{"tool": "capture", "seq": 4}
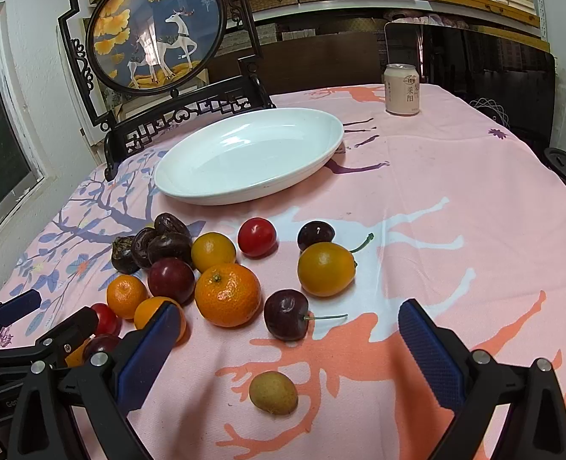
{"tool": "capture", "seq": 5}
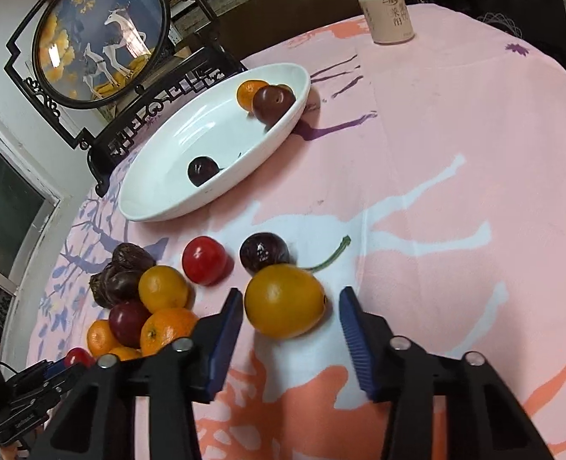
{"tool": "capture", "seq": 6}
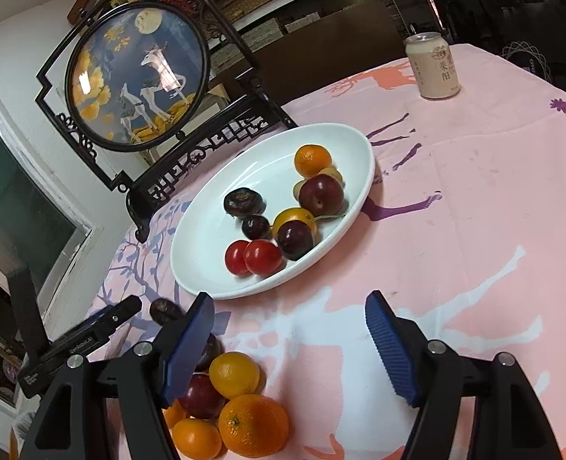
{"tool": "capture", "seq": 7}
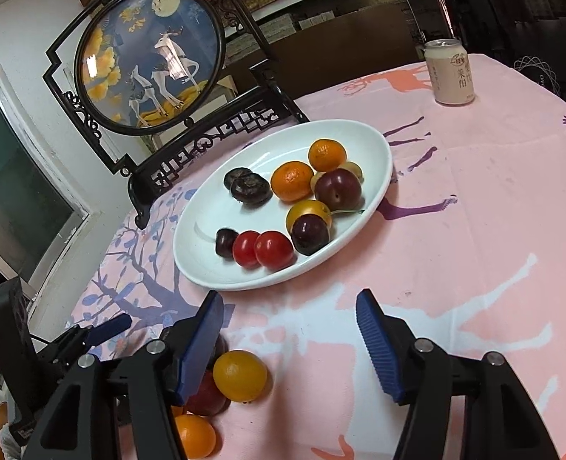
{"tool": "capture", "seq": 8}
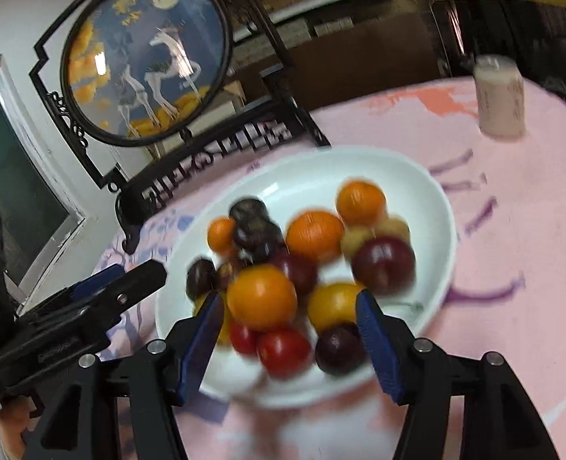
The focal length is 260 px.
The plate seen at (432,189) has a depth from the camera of 171 mm.
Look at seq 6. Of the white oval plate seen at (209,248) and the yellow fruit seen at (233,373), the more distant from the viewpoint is the white oval plate.
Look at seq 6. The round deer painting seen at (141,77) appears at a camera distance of 377 mm.
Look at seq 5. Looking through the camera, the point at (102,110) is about 1179 mm away.
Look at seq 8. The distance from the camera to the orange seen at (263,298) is 134 mm.
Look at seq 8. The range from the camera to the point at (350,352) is 106 mm.
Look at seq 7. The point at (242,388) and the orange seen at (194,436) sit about 50 mm from each other.
